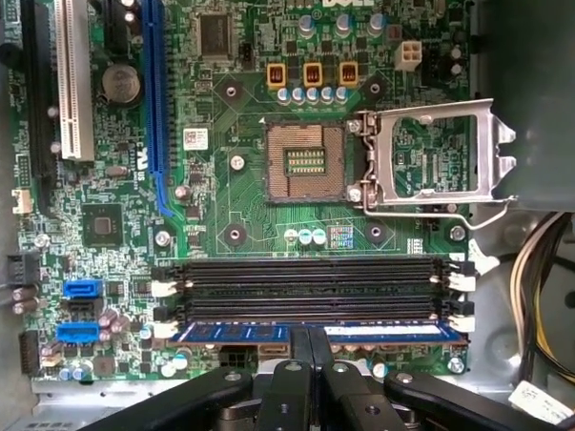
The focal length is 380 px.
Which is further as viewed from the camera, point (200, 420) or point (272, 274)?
point (272, 274)

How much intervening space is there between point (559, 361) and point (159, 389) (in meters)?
0.23

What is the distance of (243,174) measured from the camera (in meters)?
0.20

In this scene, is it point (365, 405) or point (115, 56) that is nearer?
point (365, 405)

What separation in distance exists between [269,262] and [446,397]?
0.375 feet

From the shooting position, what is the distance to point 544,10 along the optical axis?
0.508ft

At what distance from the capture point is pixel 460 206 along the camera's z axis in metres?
0.20

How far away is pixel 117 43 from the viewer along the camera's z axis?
0.19 meters

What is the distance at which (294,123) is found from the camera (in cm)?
19.7

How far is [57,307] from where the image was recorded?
20.4 cm

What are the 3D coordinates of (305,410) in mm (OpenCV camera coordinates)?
(4, 46, 87)

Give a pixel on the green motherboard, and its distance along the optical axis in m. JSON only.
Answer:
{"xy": [214, 218], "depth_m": 0.201}

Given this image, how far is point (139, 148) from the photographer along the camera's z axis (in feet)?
0.66

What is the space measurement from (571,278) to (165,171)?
0.758ft

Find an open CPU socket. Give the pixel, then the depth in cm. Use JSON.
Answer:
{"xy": [306, 160], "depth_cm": 19.9}

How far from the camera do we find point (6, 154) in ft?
0.65

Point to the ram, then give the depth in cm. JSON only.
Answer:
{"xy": [249, 333], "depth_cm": 18.8}

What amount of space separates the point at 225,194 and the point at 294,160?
0.133ft

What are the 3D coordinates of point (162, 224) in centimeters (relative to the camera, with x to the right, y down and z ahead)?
(-6.7, 0.5, 20.2)
